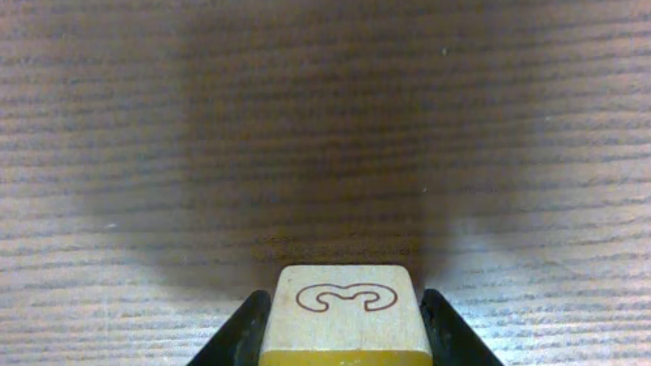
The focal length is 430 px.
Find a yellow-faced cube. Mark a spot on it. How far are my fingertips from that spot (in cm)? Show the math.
Where the fingertips would meet: at (333, 316), depth ≈ 9.5 cm
Yellow-faced cube: at (344, 344), depth ≈ 7.1 cm
Ahead = object depth - fingertip depth = 7.1 - 9.5 = -2.4 cm
Right of the fingertips ≈ 0.2 cm
Down from the fingertips ≈ -0.4 cm
Total distance = sqrt(ahead^2 + right^2 + down^2) = sqrt((-2.4)^2 + 0.2^2 + (-0.4)^2) = 2.4 cm
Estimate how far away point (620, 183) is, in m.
0.095
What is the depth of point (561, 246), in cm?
9.9
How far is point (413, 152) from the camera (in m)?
0.094
